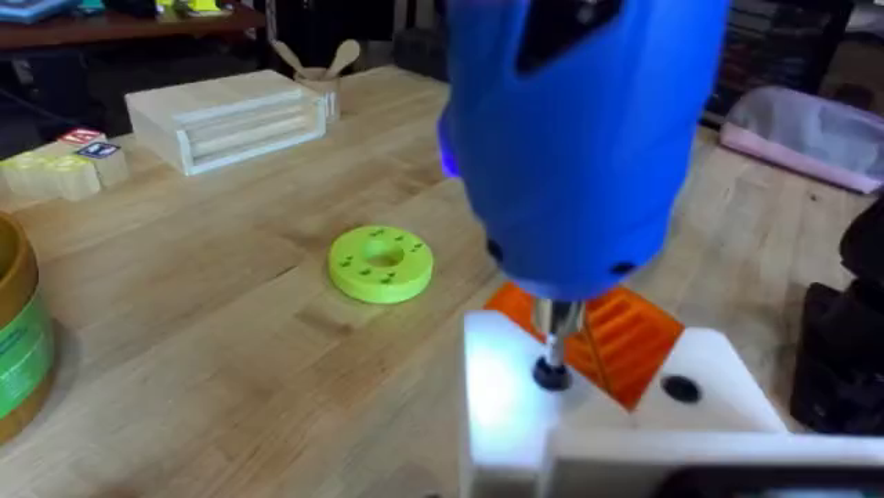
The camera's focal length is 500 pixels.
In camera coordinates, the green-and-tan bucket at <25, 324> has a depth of 27 cm.
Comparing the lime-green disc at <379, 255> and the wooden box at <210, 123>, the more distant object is the wooden box.
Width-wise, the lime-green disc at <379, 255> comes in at 9 cm.
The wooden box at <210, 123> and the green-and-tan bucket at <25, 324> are 34 cm apart.
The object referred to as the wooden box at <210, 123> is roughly 21 cm long.
